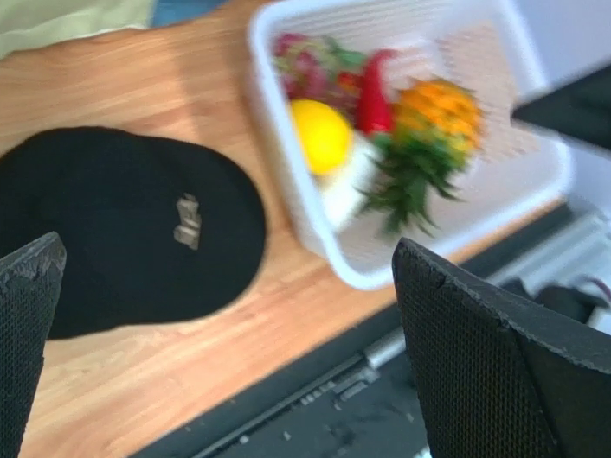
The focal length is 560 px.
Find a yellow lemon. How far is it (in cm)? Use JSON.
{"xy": [324, 133], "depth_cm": 51.8}
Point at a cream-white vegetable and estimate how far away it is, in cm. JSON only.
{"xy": [350, 178], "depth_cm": 54.5}
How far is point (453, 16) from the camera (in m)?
0.664
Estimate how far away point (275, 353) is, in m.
0.547
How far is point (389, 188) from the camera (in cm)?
55.5
